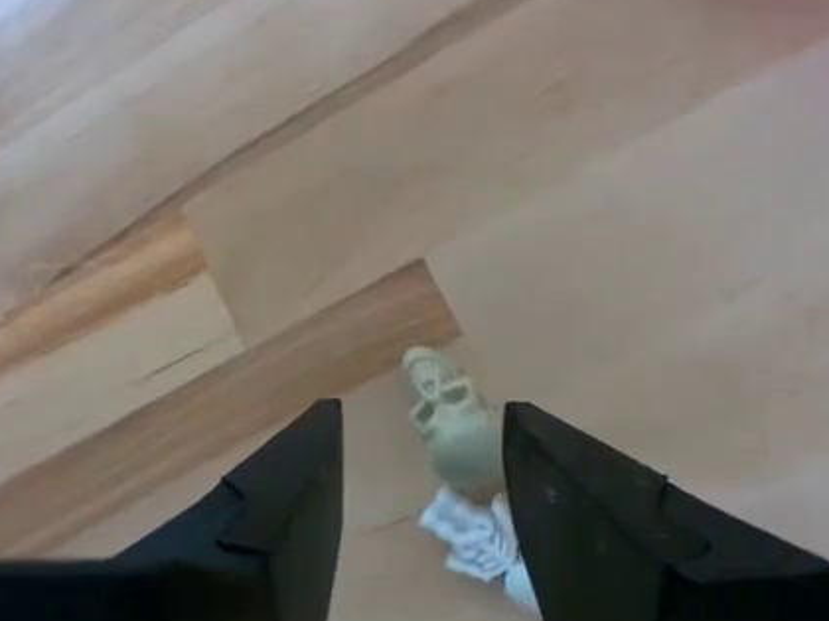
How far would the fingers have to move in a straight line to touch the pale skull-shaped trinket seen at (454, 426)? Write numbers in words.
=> four centimetres
